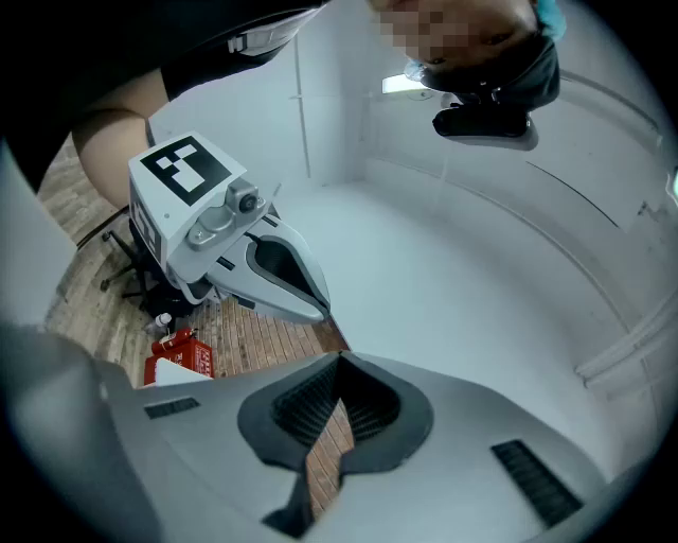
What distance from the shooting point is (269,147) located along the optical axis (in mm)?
1775

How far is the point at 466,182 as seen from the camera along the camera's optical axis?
125.6 centimetres

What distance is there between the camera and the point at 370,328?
881 mm

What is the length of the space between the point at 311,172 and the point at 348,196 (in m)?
0.785

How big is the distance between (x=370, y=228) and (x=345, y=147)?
1727mm

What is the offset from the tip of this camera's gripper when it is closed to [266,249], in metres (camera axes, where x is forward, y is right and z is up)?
(0.032, -0.062, 0.073)

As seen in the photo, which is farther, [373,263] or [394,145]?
[394,145]

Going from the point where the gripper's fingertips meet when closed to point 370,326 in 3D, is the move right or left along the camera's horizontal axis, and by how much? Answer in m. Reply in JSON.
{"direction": "right", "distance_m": 0.174}

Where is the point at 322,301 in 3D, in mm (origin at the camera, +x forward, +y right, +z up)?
(138, -17, -26)

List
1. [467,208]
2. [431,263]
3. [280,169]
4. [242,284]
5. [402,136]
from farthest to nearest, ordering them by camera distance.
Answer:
[280,169] → [402,136] → [467,208] → [431,263] → [242,284]

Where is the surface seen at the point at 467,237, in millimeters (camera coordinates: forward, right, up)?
(1438, 1360, 373)

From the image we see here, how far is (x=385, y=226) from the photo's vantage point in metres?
1.595

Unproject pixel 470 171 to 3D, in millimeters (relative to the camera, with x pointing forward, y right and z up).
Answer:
(1171, 1290, 1001)

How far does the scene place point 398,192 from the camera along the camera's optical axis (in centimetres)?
210.9

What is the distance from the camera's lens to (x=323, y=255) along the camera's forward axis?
52.31 inches

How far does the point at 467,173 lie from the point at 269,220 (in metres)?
1.953

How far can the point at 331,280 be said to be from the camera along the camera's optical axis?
1136 millimetres

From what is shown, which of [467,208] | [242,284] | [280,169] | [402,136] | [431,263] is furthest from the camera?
[280,169]

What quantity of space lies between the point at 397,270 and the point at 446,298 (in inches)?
15.85

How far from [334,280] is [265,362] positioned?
71.8 centimetres

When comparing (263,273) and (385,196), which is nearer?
(263,273)

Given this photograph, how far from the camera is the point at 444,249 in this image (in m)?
1.316

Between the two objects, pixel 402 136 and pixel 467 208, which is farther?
pixel 402 136

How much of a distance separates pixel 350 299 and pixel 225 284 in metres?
0.945

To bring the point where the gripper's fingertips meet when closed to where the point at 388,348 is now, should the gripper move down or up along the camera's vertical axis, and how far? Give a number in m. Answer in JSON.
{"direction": "down", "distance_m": 0.361}

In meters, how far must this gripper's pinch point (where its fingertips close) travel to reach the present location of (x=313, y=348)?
0.967

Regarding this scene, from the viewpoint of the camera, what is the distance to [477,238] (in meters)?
1.360
